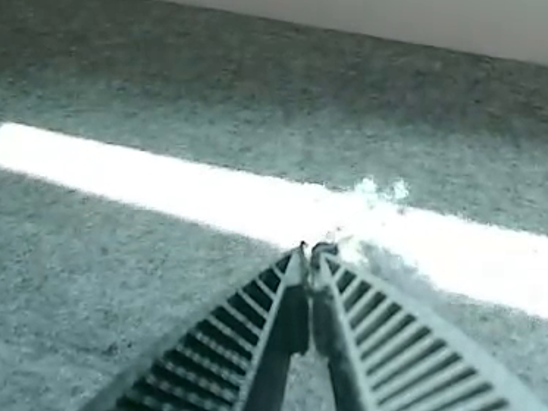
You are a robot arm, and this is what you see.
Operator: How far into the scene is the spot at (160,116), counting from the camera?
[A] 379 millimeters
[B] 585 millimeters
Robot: A
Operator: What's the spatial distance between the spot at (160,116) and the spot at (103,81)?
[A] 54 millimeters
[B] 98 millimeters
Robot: A
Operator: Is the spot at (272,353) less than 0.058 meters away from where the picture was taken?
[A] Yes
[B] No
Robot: B
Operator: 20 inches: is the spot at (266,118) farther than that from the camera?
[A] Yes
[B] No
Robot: B
